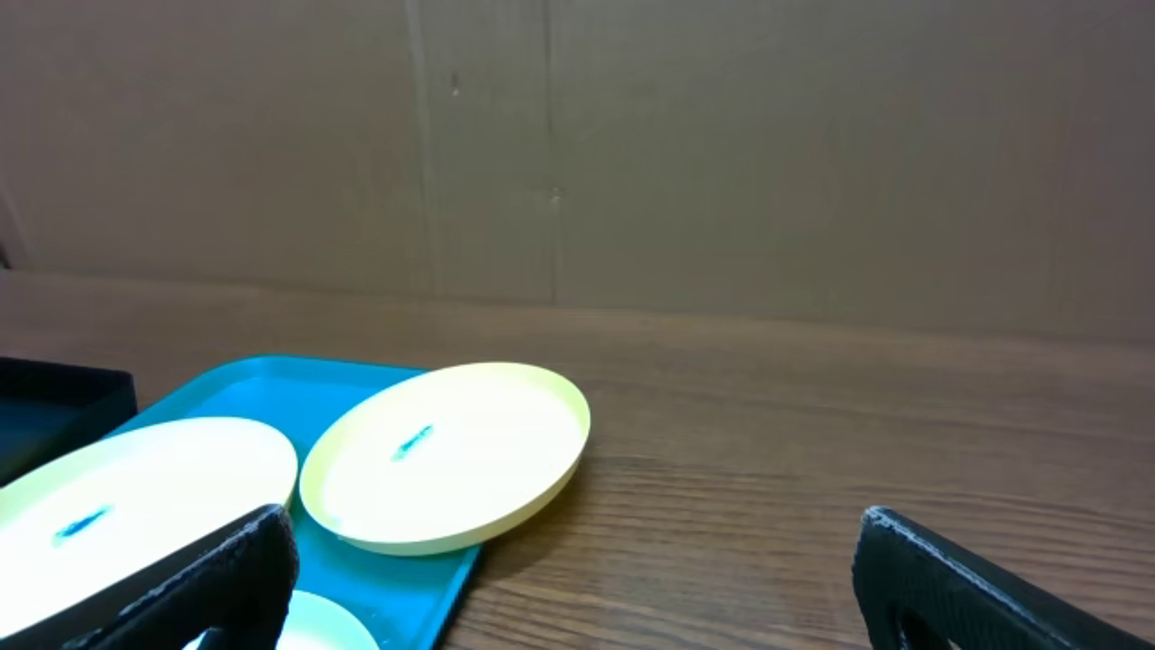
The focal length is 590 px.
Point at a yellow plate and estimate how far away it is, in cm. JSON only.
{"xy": [446, 457], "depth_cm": 39.9}
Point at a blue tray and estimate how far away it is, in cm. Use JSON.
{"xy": [286, 390], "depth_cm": 49.5}
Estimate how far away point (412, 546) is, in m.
0.304
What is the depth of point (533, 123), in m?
0.586
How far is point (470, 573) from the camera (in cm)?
30.9
